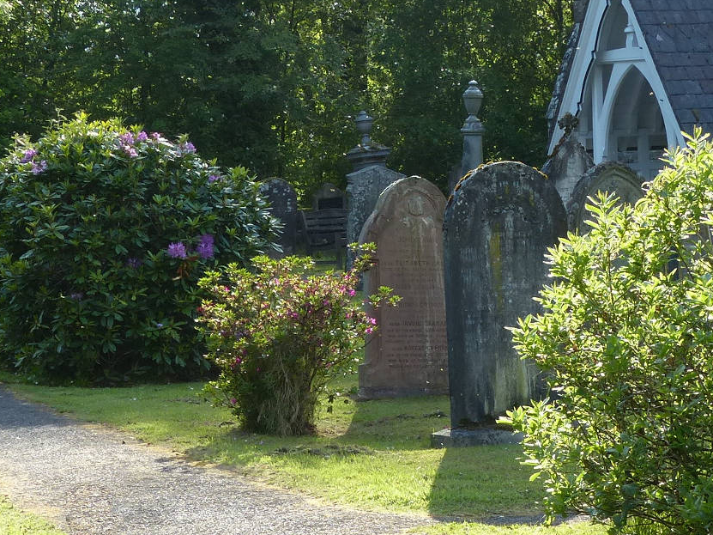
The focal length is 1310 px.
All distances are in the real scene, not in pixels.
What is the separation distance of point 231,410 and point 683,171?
6465 mm

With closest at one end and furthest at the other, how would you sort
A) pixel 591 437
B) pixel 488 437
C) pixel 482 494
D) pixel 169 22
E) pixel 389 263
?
1. pixel 591 437
2. pixel 482 494
3. pixel 488 437
4. pixel 389 263
5. pixel 169 22

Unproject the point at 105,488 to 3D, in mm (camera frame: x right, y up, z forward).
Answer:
(-1720, -1513, 9119)

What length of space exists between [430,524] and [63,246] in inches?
336

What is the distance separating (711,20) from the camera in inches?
657

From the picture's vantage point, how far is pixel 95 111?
130 feet

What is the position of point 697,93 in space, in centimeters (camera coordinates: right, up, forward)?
(418, 213, 1582)

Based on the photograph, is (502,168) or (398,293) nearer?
(502,168)

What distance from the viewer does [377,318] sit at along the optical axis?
1436cm

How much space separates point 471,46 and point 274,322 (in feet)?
93.0

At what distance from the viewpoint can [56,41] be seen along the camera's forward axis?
38896mm

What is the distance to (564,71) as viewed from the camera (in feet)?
66.2

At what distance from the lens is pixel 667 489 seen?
612 cm

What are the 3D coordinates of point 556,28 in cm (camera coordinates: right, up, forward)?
(604, 720, 3921)

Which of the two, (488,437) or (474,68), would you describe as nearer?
(488,437)

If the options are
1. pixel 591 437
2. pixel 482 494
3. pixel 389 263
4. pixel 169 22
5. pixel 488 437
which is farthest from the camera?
pixel 169 22

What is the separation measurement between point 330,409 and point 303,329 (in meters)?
1.44

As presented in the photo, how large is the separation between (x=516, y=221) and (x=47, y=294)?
6528 millimetres

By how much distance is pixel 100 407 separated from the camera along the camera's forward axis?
13273 mm

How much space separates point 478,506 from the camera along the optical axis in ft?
27.8

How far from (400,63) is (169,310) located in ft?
77.0

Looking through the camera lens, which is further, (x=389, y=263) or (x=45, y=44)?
(x=45, y=44)

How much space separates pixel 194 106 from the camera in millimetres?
35099
